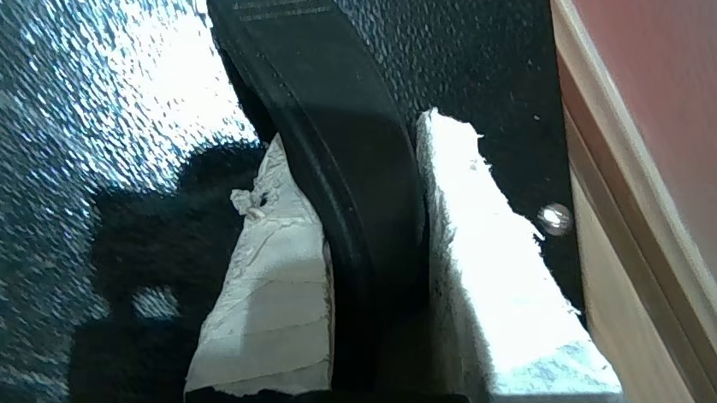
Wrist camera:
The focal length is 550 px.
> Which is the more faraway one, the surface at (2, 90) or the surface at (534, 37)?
The surface at (534, 37) is further.
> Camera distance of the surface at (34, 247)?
It's 11.3 cm away.
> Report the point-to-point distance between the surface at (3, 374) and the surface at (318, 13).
Straight line: 9.9 cm.
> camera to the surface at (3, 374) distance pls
Depth: 11.1 cm.
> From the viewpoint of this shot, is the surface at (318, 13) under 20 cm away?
yes
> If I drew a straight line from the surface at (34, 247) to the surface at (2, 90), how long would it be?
3.4 cm or so.
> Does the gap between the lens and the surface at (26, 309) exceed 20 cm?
no
